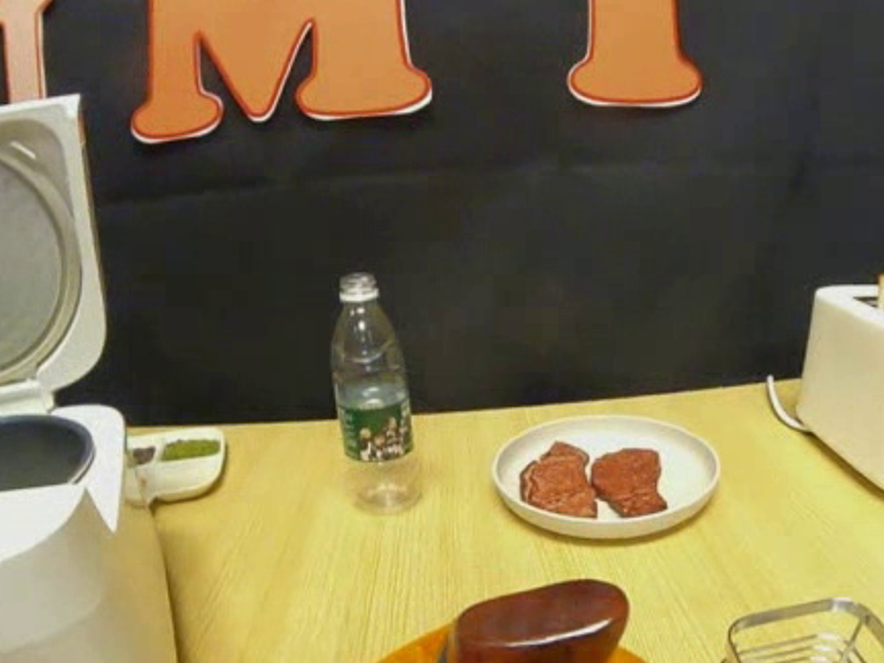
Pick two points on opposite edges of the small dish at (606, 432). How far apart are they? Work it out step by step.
Real size ≈ 19.1 cm
Edge pixels: (494, 477), (717, 477)
Size in pixels = 717 − 494 = 223 px
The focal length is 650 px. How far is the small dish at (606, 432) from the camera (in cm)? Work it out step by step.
Depth = focal length × real size ÷ size in pixels = 650 × 19.1 ÷ 223 = 55.7 cm
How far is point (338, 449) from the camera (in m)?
0.660
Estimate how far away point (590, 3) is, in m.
0.631
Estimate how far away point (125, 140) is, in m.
0.646
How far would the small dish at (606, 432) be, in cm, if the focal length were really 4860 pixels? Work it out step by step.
Depth = focal length × real size ÷ size in pixels = 4860 × 19.1 ÷ 223 = 416.3 cm
